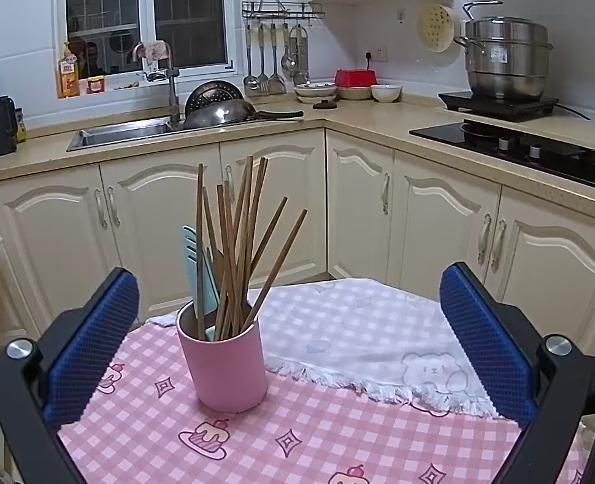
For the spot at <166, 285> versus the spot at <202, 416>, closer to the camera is the spot at <202, 416>.
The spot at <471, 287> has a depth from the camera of 0.3ft.
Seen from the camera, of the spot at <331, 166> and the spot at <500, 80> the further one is the spot at <331, 166>.
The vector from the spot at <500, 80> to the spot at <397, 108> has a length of 2.3ft.
